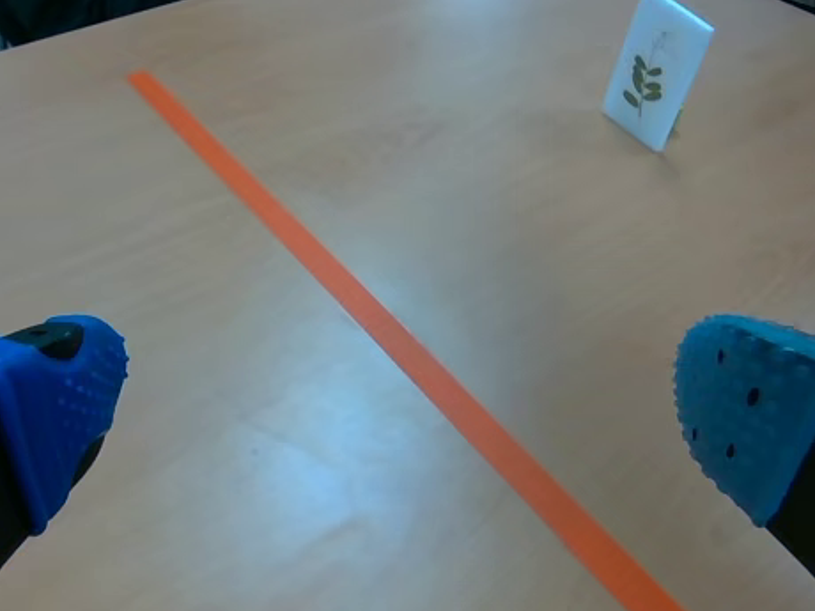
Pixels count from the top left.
the small white leaf card at (658,69) len (mm):
89
